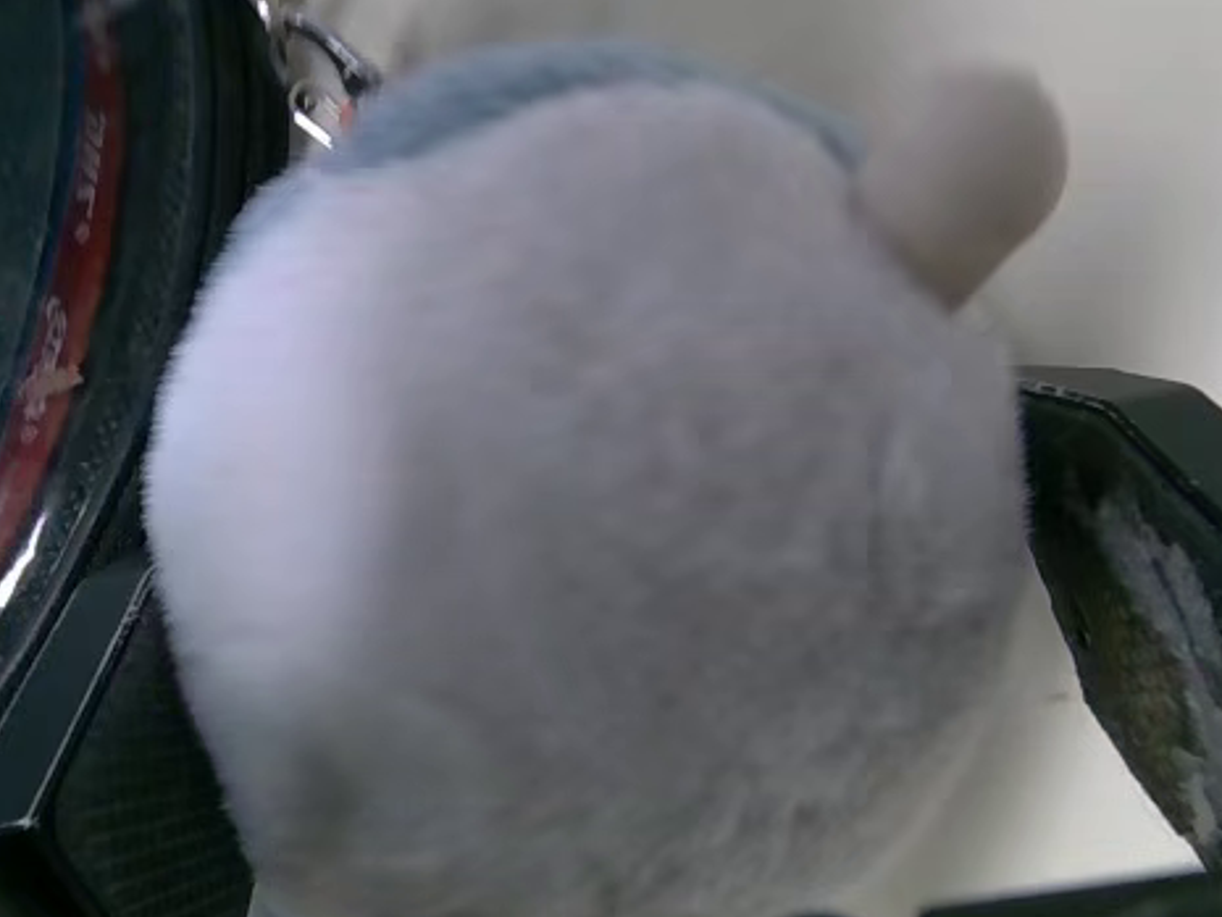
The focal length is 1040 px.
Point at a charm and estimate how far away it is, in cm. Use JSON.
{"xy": [611, 500], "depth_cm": 6.6}
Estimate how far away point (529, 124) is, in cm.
7.1
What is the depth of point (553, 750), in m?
0.067
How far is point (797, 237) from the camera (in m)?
0.070
